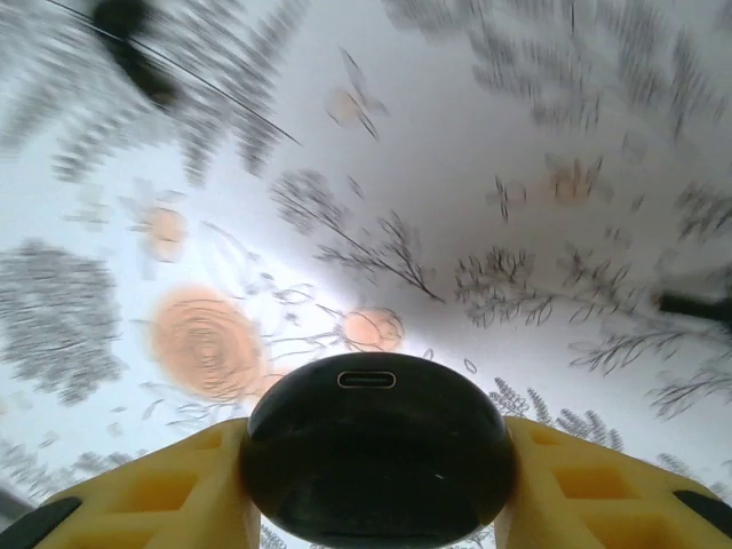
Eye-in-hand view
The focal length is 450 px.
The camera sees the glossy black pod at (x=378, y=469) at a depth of 69 mm.
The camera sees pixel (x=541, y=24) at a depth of 108 mm.
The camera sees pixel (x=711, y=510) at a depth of 58 mm.
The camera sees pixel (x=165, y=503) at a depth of 67 mm.
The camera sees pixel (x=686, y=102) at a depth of 108 mm.
